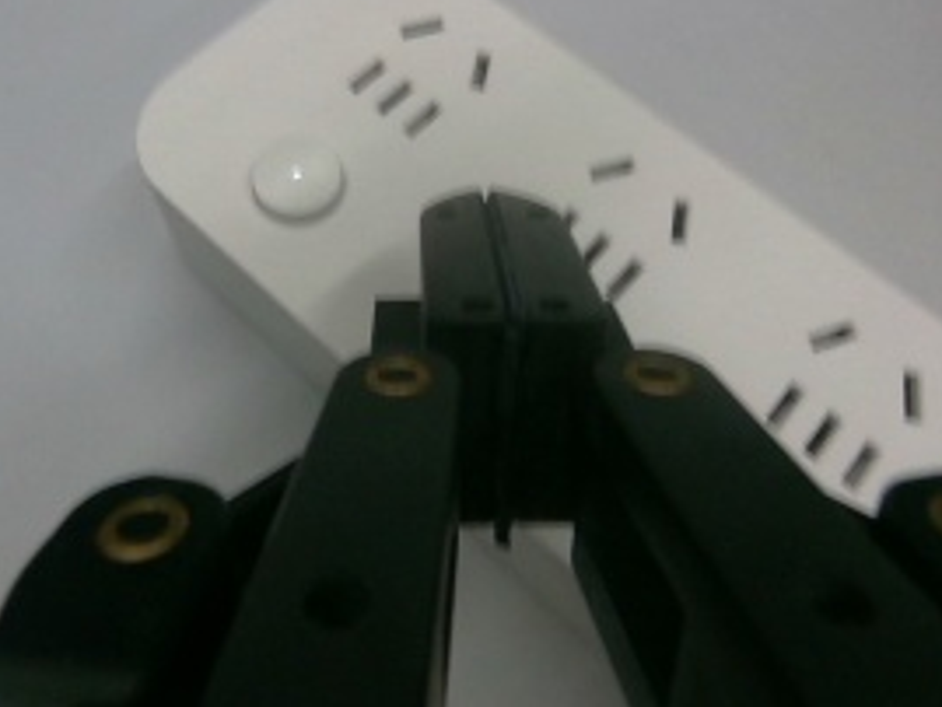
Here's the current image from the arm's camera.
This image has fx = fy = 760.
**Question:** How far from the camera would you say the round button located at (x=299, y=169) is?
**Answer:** 121 mm

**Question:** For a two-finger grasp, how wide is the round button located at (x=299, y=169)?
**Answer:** 14 mm

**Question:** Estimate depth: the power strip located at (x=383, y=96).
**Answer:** 129 mm

